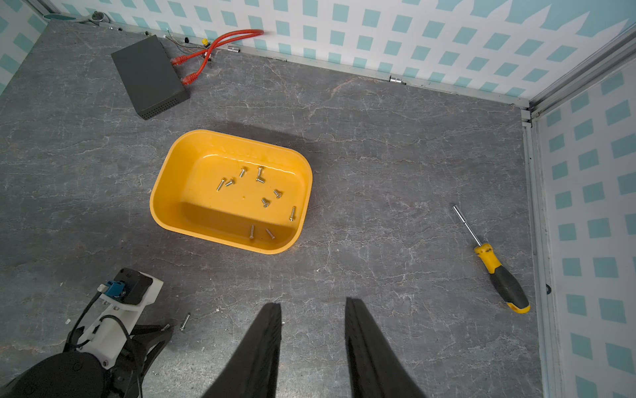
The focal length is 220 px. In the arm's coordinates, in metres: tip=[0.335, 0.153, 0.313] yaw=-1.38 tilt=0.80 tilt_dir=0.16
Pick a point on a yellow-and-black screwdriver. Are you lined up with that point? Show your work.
Yellow-and-black screwdriver: pixel (506, 285)
Spot straight below the gripper: (308, 288)
Gap right in the image ≈ 0.323 m
Gap up in the image ≈ 0.006 m
Image right, in the arm's axes = (cos(yaw), sin(yaw)) = (cos(-1.38), sin(-1.38)) = (0.190, -0.982)
Image up, in the arm's axes = (-sin(yaw), cos(yaw)) = (0.982, 0.190)
Move = gap right * image right + gap up * image up = 0.323 * (0.190, -0.982) + 0.006 * (0.982, 0.190) = (0.067, -0.316) m
Goal = tip + move = (0.335, 0.153) + (0.067, -0.316) = (0.402, -0.163) m
Length of the move = sqrt(0.067^2 + (-0.316)^2) = 0.323 m
Lined up (within 0.02 m)? 0.323 >= 0.02, so no
